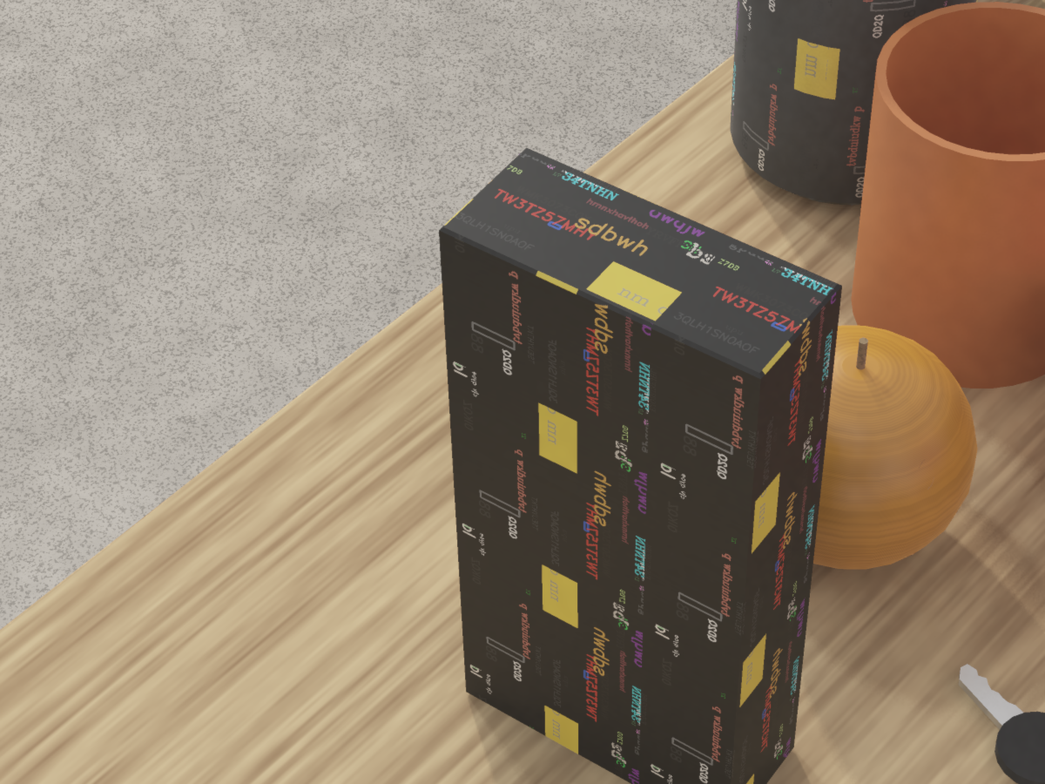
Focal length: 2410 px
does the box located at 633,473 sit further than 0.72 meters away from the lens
No
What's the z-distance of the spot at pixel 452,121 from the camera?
2.248 meters
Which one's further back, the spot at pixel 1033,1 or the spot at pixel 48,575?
The spot at pixel 48,575
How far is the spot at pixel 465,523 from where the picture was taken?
0.628 meters
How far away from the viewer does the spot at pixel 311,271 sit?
2.109 meters
